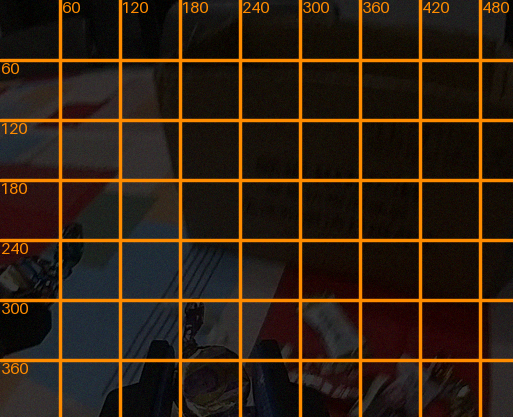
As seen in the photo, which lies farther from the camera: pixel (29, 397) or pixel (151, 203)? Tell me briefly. Farther: pixel (151, 203)
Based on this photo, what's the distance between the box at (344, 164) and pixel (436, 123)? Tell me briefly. Estimated: 2.3 inches.
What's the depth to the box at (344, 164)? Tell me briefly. Estimated at 9.4 inches.
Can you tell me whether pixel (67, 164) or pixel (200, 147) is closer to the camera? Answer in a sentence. I'd say pixel (200, 147).
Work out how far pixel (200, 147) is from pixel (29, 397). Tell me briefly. ~8.0 inches
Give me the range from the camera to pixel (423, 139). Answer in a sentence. Pixel (423, 139) sits about 8.3 inches away.
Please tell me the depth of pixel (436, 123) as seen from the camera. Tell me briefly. Looks like 7.9 inches.
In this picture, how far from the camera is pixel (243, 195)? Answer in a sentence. The depth is 11.2 inches.
